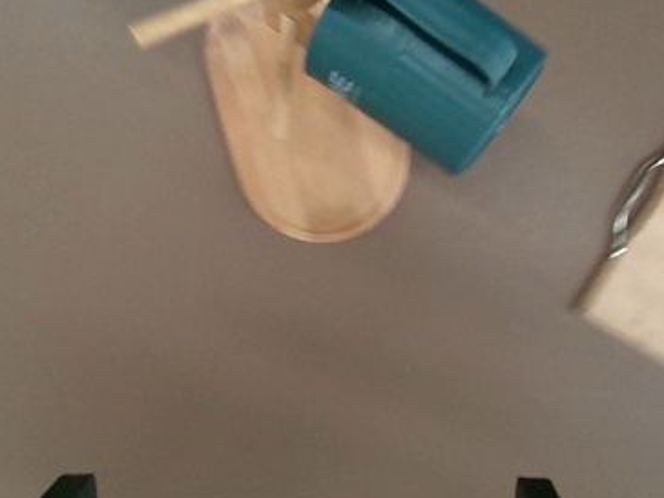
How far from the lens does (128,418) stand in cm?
60.2

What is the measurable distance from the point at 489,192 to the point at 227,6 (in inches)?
13.73

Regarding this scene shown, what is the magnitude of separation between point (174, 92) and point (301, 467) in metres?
0.344

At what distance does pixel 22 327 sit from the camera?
0.570m

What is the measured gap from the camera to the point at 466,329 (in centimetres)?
63.3

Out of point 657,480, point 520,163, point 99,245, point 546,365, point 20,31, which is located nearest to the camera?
point 20,31

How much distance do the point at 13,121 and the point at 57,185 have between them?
2.20 inches

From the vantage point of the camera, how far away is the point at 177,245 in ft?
1.884

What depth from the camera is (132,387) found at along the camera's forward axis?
0.596m

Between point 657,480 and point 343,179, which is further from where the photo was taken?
point 657,480

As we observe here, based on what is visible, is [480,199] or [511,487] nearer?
[480,199]

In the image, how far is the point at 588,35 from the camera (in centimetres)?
58.9

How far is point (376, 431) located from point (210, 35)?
0.368 m

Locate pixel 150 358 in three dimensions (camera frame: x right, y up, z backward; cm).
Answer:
(-15.1, -9.1, -59.3)

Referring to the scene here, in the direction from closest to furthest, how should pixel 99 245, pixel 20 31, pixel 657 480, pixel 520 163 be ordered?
pixel 20 31 → pixel 99 245 → pixel 520 163 → pixel 657 480

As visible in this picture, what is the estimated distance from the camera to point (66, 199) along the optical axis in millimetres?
553

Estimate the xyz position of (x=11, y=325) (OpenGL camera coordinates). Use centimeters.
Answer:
(-25.5, -6.1, -56.8)

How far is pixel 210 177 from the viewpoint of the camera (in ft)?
1.856

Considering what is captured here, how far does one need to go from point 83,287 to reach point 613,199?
1.514 ft

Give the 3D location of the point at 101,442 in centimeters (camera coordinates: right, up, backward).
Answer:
(-19.5, -16.4, -60.2)

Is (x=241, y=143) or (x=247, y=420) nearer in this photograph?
(x=241, y=143)

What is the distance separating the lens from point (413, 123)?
1.164ft

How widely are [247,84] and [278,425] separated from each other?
0.294 metres
